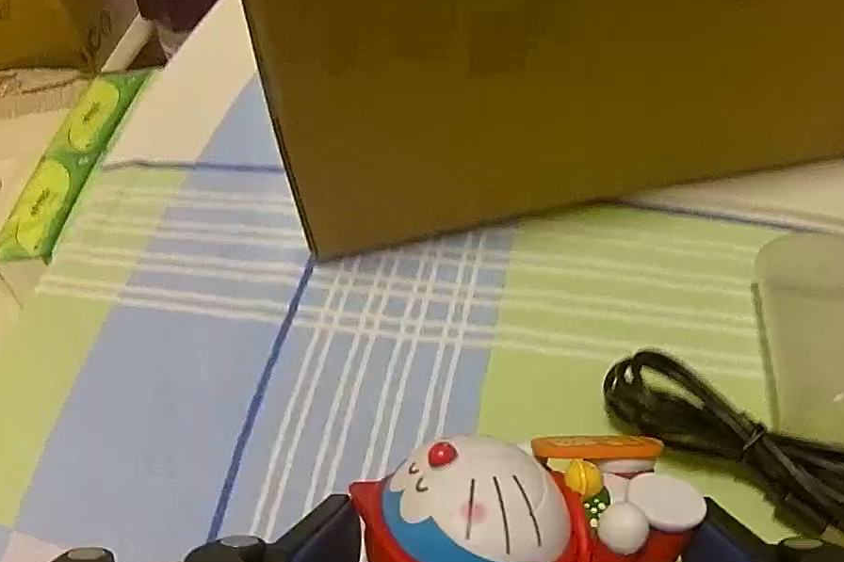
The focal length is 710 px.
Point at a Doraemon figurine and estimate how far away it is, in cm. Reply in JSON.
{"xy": [479, 537], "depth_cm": 12.1}
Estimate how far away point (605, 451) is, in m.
0.15
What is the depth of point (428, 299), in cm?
23.6
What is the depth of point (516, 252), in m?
0.25
